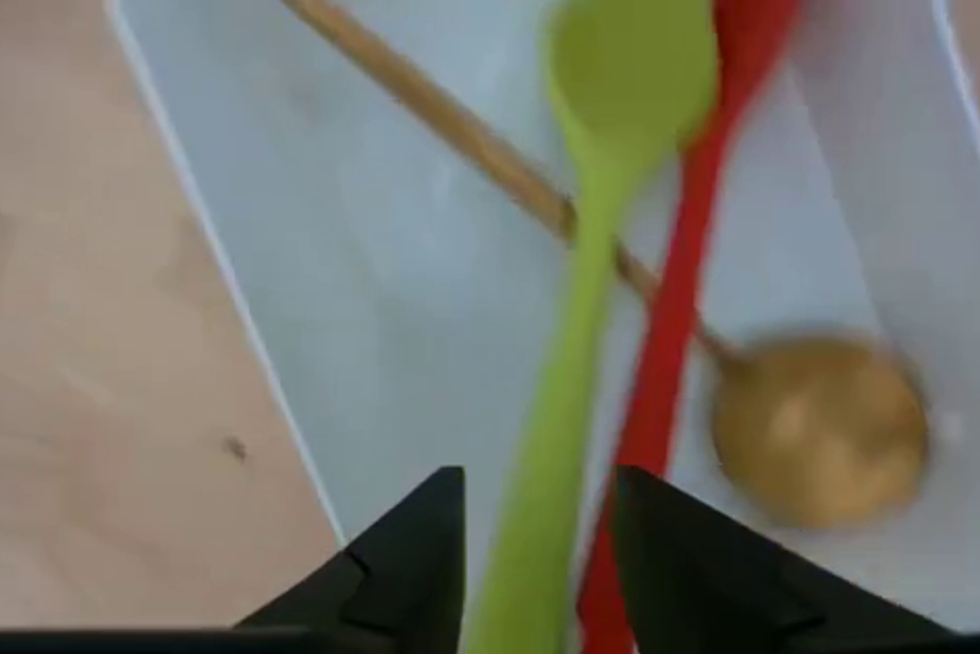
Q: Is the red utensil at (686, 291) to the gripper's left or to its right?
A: right
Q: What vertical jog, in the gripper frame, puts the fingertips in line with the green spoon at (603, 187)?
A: up 4.3 cm
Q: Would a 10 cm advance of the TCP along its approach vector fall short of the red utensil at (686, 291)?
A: no
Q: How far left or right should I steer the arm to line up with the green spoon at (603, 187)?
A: right 1.9 cm
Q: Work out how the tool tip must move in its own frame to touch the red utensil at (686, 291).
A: right 3.8 cm, up 2.1 cm and forward 5.4 cm
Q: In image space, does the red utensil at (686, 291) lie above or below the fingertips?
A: above
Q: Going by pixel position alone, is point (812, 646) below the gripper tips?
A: yes
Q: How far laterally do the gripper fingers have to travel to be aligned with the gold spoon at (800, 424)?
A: right 7.0 cm
